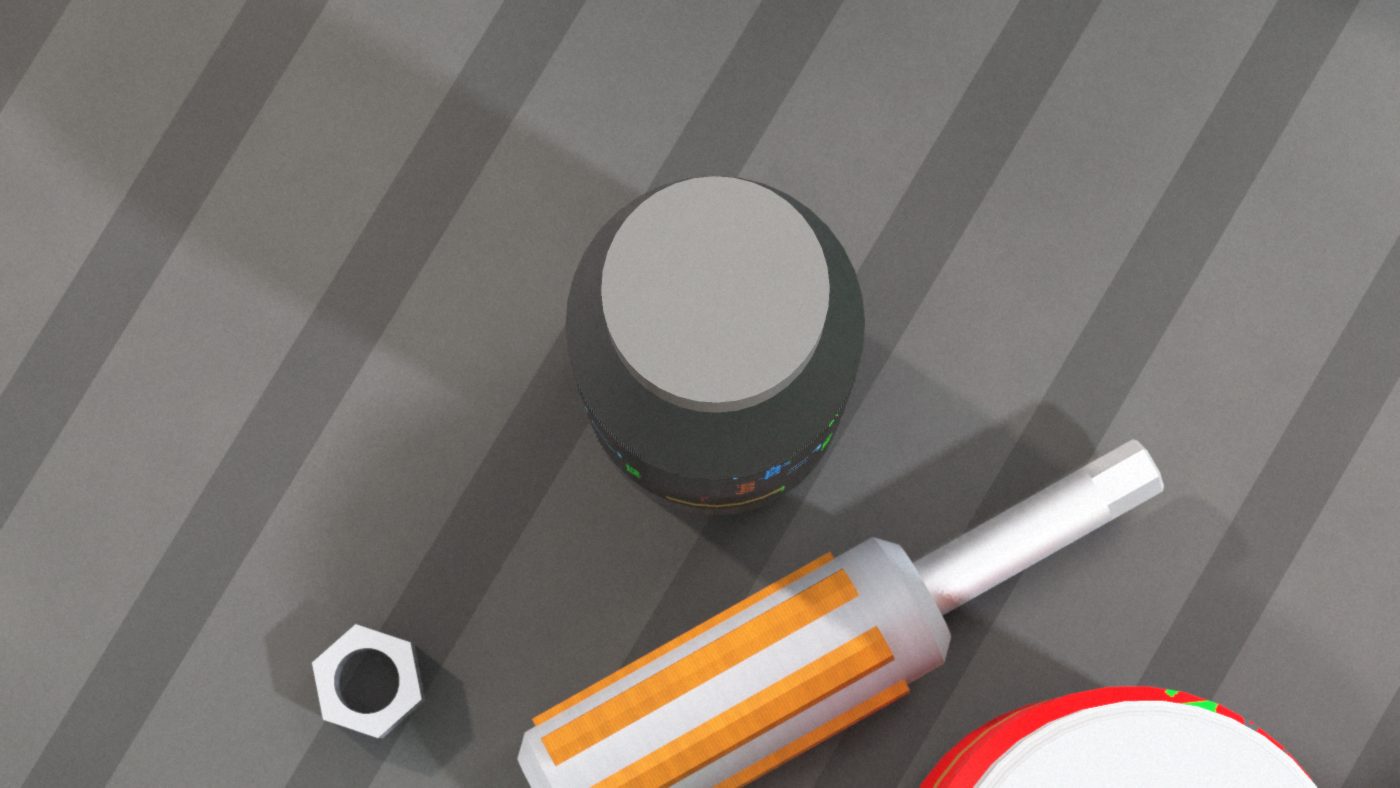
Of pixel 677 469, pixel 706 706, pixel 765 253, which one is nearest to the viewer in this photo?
pixel 765 253

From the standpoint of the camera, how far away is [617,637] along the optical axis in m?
0.584

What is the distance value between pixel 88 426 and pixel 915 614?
14.0 cm

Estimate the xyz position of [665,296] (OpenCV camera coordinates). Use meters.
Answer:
(-0.005, -0.013, 0.472)

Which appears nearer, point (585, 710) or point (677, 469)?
point (677, 469)

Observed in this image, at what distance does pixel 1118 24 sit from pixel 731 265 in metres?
0.146

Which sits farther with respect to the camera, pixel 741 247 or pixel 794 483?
pixel 794 483

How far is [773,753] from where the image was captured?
56.5 cm

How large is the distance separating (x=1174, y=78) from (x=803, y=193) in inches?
2.53

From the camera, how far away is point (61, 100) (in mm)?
594

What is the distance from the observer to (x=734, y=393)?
47.0 centimetres

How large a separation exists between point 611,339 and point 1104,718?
8.4 cm

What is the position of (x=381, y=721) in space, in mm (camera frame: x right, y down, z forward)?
(-51, 52, 574)

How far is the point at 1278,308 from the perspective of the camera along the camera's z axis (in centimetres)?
59.0

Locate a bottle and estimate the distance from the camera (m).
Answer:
(715, 342), 0.471 m

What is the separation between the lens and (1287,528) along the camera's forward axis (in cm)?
58.6

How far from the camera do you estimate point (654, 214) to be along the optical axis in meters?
0.473

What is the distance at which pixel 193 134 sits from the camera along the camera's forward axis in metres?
0.593
